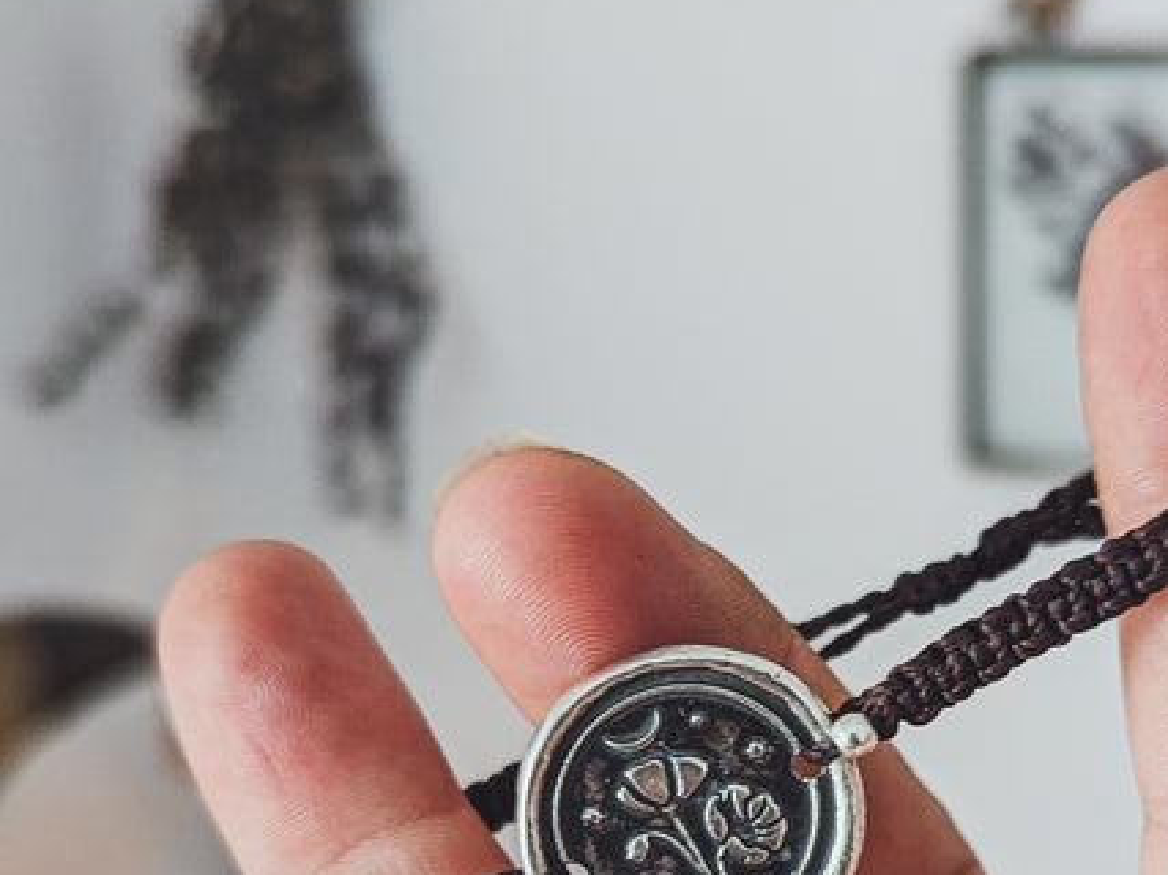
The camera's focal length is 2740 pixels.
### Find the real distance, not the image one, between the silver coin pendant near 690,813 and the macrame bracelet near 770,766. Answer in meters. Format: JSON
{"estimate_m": 0.005}

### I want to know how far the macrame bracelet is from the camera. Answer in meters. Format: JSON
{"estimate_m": 0.151}

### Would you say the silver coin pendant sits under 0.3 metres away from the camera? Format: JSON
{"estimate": true}

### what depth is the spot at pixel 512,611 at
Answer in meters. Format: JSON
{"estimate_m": 0.152}

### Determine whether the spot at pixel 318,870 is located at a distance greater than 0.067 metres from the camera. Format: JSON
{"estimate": true}

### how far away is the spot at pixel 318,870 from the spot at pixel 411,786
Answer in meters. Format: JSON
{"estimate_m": 0.007}

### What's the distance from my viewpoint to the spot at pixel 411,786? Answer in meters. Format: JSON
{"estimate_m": 0.152}

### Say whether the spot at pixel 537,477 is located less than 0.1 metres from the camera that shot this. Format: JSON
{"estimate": false}

